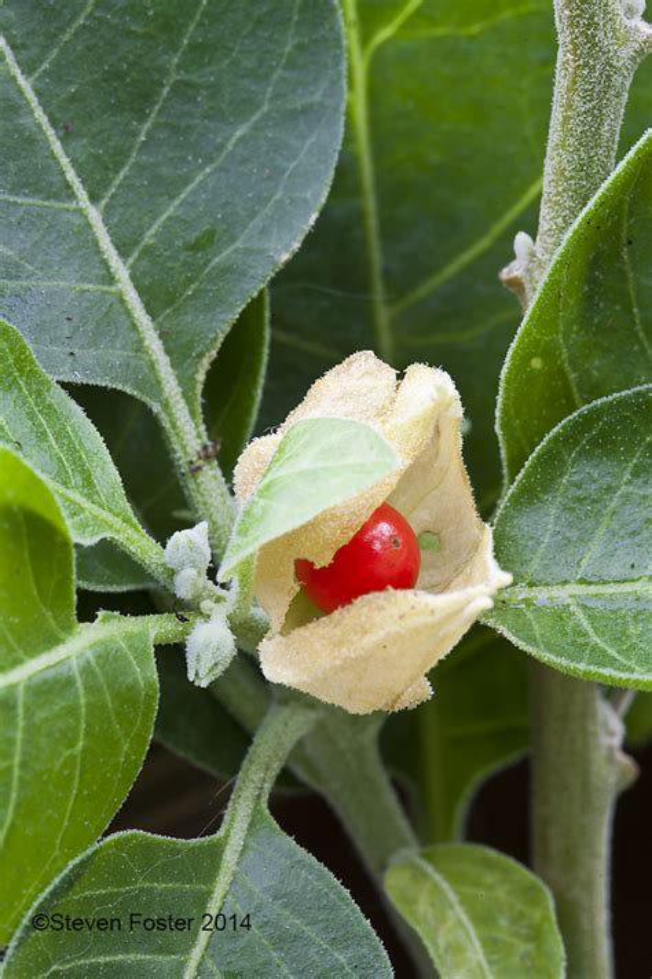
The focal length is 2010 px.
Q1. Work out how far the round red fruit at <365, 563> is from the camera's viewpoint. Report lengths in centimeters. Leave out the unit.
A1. 10.0

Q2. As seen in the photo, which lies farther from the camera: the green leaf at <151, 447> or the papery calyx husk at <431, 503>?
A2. green leaf

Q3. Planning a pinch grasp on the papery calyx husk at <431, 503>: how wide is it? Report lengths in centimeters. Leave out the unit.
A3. 1.8

